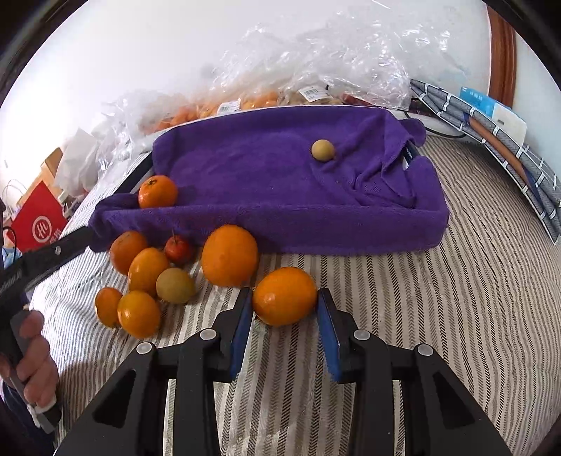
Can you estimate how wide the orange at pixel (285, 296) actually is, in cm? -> 3.5 centimetres
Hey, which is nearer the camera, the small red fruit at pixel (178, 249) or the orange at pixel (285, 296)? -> The orange
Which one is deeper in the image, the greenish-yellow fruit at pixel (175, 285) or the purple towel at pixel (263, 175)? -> The purple towel
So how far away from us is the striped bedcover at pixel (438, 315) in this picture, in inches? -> 4.2 inches
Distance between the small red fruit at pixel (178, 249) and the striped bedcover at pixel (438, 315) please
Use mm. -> 190 millimetres
